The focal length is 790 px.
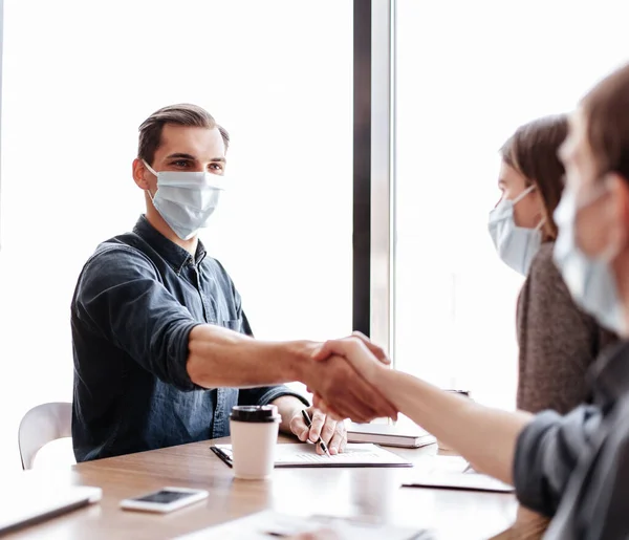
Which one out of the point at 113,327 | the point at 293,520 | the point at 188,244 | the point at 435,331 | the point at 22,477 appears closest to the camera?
the point at 293,520

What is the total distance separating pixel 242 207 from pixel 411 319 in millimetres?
846

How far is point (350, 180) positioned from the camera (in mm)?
3092

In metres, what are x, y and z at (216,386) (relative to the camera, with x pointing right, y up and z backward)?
(-0.21, -0.25, -1.70)

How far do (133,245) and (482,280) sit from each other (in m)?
1.27

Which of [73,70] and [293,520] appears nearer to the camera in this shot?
[293,520]

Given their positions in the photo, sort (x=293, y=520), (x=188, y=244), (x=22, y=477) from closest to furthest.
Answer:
1. (x=293, y=520)
2. (x=22, y=477)
3. (x=188, y=244)

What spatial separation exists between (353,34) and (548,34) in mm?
764

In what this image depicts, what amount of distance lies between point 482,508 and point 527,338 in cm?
31

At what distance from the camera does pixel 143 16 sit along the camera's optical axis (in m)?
3.34

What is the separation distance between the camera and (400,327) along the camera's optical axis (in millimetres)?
3070

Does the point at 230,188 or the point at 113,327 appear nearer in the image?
the point at 113,327

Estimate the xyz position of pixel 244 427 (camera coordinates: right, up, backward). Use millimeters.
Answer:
(-122, -276, -1380)

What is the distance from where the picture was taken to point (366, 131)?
304cm

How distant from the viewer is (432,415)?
4.37 ft

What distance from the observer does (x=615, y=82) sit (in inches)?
30.4

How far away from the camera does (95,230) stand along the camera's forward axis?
10.7 feet

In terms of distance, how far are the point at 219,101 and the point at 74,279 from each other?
95cm

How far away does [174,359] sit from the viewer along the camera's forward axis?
167cm

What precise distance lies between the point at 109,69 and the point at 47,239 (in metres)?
0.75

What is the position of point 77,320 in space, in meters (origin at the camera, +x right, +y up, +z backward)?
(-0.62, -0.13, -2.07)

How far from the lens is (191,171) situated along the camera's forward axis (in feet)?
7.54

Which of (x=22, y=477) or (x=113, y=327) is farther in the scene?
(x=113, y=327)
